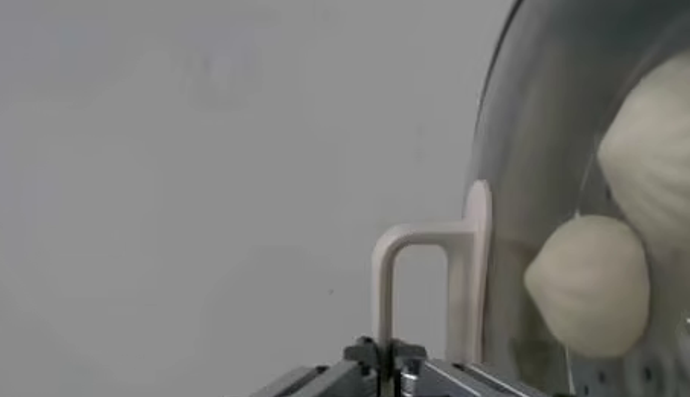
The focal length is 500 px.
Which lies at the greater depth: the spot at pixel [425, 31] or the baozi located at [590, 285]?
the spot at pixel [425, 31]
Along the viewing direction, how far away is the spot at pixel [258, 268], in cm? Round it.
52 cm
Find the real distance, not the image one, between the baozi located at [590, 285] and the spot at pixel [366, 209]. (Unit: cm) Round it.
28 cm
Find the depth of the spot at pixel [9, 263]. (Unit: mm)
523 mm
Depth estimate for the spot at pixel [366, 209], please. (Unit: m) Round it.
0.51 m
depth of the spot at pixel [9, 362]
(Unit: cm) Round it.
53 cm
